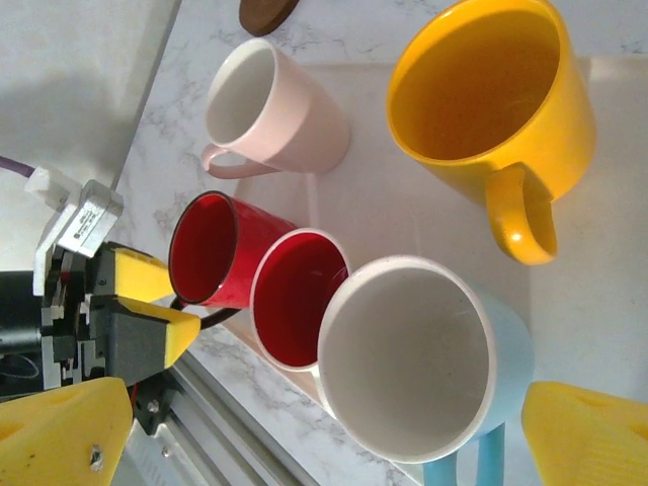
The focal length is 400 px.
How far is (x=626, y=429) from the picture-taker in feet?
0.221

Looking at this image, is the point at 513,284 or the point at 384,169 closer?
the point at 513,284

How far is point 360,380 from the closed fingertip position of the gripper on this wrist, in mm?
104

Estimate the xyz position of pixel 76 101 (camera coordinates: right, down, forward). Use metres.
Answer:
(-0.403, -0.236, 0.643)

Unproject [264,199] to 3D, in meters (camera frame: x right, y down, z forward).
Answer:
(-0.059, -0.047, 0.401)

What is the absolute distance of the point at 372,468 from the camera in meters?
0.273

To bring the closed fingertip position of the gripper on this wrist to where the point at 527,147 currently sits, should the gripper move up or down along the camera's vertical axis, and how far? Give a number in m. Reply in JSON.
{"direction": "up", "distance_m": 0.077}

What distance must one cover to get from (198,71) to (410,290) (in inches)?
19.50

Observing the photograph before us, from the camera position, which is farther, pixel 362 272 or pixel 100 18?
pixel 100 18

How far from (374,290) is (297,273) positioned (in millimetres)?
96

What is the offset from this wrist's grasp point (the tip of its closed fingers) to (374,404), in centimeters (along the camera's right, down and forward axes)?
(2.3, 3.7, 9.1)

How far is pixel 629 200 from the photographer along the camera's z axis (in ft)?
0.682

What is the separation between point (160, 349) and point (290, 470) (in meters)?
0.149

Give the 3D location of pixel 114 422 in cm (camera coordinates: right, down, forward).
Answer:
(-4.7, 3.9, 8.8)

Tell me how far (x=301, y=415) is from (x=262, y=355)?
6.3cm

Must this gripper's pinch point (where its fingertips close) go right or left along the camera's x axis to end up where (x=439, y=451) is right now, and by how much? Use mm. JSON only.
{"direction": "right", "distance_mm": 42}

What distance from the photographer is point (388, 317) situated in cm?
20.8

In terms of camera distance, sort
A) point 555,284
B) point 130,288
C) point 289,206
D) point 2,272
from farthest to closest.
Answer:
point 289,206
point 130,288
point 2,272
point 555,284

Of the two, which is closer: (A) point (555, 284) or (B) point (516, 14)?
(B) point (516, 14)

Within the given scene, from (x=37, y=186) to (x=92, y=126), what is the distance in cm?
50.6

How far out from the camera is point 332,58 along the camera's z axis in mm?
383

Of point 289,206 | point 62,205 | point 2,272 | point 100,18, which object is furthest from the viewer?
point 100,18

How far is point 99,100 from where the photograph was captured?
26.20 inches

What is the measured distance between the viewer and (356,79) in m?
0.353

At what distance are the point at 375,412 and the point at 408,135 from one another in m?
0.135

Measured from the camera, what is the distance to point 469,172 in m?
0.175

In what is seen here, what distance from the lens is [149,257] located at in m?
0.356
